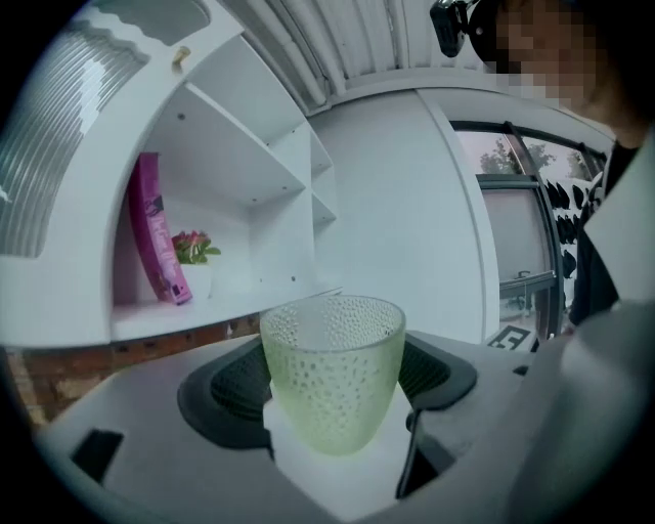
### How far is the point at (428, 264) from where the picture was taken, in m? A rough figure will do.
The camera is 0.71 m from the point at (428, 264).

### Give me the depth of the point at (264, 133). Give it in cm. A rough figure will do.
I'd estimate 48 cm.

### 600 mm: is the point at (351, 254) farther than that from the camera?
yes

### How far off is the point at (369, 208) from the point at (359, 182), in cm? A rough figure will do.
It comes to 18 cm.

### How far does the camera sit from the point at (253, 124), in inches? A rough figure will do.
Around 17 in.

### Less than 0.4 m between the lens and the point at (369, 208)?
no

